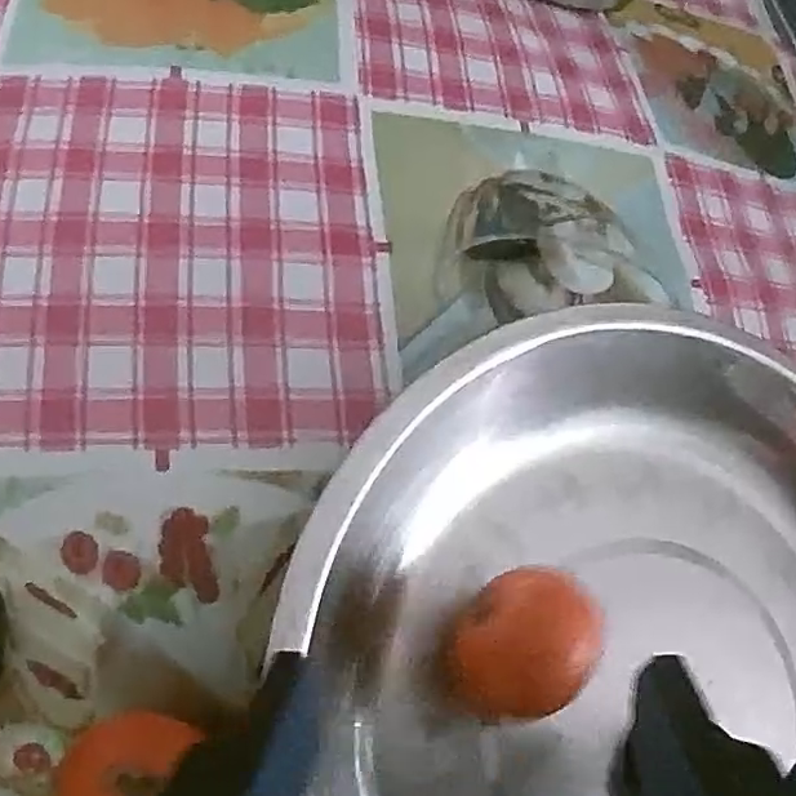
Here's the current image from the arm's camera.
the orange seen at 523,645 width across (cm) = 4
